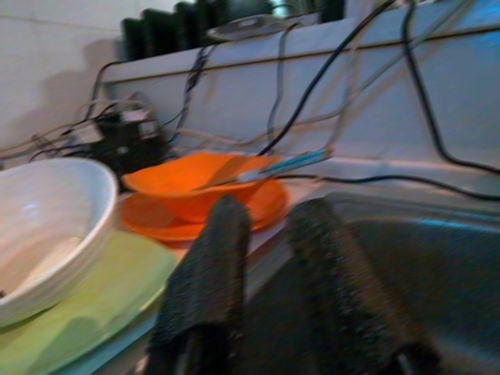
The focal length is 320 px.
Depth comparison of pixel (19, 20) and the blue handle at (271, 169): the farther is pixel (19, 20).
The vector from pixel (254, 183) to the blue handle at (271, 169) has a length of 24 mm.
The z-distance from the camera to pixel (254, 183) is 342 mm.
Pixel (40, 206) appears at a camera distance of 276 mm.
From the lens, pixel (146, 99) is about 705 mm away.
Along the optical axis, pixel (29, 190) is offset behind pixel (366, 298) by 213 mm.
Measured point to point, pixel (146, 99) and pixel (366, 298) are 727 mm apart.
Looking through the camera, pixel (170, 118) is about 667 mm away.
